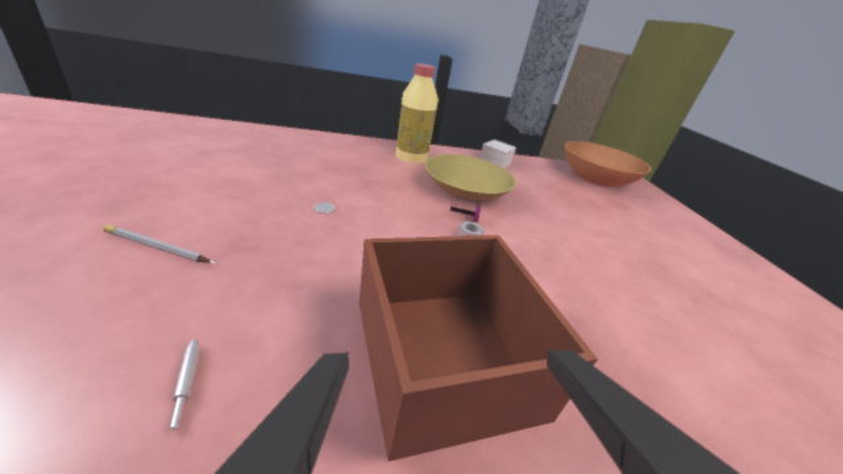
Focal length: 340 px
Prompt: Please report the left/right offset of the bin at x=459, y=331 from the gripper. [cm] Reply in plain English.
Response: The lateral move that lines the hand up with the bin at x=459, y=331 is 2.5 centimeters right.

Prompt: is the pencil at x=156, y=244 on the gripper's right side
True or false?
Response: False

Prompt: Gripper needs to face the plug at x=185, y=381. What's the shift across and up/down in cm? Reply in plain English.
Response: Lining the jaws up with the plug at x=185, y=381 requires a translation of 14.6 centimeters left and 6.2 centimeters down.

